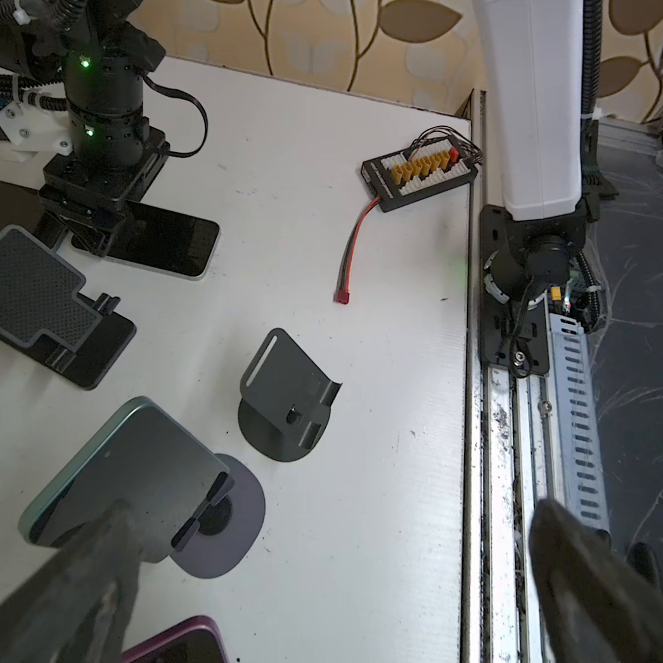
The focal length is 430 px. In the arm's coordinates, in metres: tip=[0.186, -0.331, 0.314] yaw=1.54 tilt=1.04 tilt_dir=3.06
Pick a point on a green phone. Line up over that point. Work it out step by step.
Green phone: at (125, 475)
Spot straight below the gripper: (307, 553)
Error right in the picture ≈ -0.097 m
Error up in the picture ≈ 0.029 m
Picture right, in the arm's axes = (cos(yaw), sin(yaw)) = (cos(1.54), sin(1.54)) = (0.031, 1.000)
Picture up, in the arm's axes = (-sin(yaw), cos(yaw)) = (-1.000, 0.031)
Move = error right · picture right + error up · picture up = -0.097 · (0.031, 1.000) + 0.029 · (-1.000, 0.031) = (-0.032, -0.096) m
New position = tip + move = (0.186, -0.331) + (-0.032, -0.096) = (0.154, -0.427) m
Distance to move = √((-0.032)² + (-0.096)²) = 0.101 m
Lined up before the move (within 0.02 m)? 0.101 ≥ 0.02, so no
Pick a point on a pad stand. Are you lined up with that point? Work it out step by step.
Pad stand: at (19, 291)
Spot straight below the gripper: (307, 553)
Error right in the picture ≈ -0.229 m
Error up in the picture ≈ 0.160 m
Picture right, in the arm's axes = (cos(yaw), sin(yaw)) = (cos(1.54), sin(1.54)) = (0.031, 1.000)
Picture up, in the arm's axes = (-sin(yaw), cos(yaw)) = (-1.000, 0.031)
Move = error right · picture right + error up · picture up = -0.229 · (0.031, 1.000) + 0.160 · (-1.000, 0.031) = (-0.167, -0.224) m
New position = tip + move = (0.186, -0.331) + (-0.167, -0.224) = (0.019, -0.555) m
Distance to move = √((-0.167)² + (-0.224)²) = 0.279 m
Lined up (within 0.02 m)? 0.279 ≥ 0.02, so no
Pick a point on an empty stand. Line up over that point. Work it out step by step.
Empty stand: at (291, 397)
Spot straight below the gripper: (307, 553)
Error right in the picture ≈ -0.018 m
Error up in the picture ≈ 0.098 m
Picture right, in the arm's axes = (cos(yaw), sin(yaw)) = (cos(1.54), sin(1.54)) = (0.031, 1.000)
Picture up, in the arm's axes = (-sin(yaw), cos(yaw)) = (-1.000, 0.031)
Move = error right · picture right + error up · picture up = -0.018 · (0.031, 1.000) + 0.098 · (-1.000, 0.031) = (-0.099, -0.015) m
New position = tip + move = (0.186, -0.331) + (-0.099, -0.015) = (0.087, -0.346) m
Distance to move = √((-0.099)² + (-0.015)²) = 0.100 m
Lined up before the move (within 0.02 m)? 0.100 ≥ 0.02, so no
